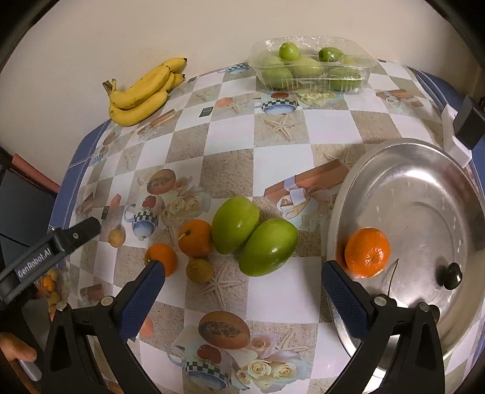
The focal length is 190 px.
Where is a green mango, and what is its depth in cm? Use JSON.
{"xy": [272, 244], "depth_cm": 13.8}
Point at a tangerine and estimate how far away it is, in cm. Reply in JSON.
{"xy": [367, 249], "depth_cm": 11.3}
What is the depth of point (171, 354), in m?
0.151
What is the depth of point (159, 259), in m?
0.169
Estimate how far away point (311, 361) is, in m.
0.117
